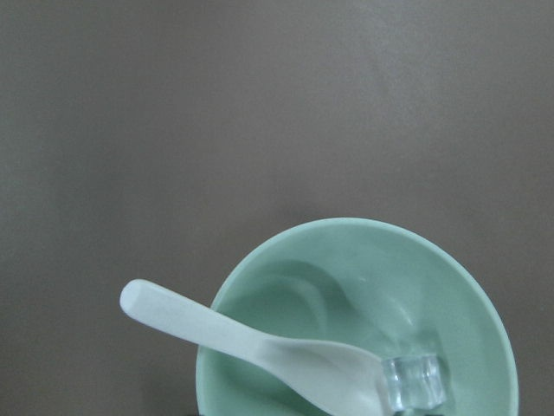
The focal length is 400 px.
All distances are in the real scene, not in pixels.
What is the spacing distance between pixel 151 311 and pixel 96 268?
0.107m

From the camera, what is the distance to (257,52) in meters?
0.280

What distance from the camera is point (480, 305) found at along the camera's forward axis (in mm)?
170

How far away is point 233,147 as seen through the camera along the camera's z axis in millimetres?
264

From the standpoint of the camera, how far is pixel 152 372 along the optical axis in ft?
0.772

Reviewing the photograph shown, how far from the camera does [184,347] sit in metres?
0.236

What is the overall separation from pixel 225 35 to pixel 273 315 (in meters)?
0.198

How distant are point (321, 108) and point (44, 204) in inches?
7.82

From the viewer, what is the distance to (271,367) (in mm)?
187

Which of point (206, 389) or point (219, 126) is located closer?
point (206, 389)

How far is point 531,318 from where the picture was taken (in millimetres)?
213

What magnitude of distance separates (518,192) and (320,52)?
152 millimetres

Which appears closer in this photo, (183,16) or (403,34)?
(403,34)

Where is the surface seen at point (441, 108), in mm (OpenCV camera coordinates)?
(102, -61, 250)

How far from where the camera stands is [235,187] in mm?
257

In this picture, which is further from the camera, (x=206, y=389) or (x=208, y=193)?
(x=208, y=193)

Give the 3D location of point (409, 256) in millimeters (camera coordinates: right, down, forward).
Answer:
(61, 23, 186)

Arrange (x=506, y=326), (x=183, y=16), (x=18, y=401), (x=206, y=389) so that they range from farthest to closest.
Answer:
(x=183, y=16)
(x=18, y=401)
(x=506, y=326)
(x=206, y=389)

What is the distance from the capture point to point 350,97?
26.1 centimetres

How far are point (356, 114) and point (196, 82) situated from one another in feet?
0.373

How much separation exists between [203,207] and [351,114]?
112mm

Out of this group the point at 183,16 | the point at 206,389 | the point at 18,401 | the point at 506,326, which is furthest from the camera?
the point at 183,16

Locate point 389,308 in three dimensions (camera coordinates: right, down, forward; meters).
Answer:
(0.058, 0.053, 0.209)
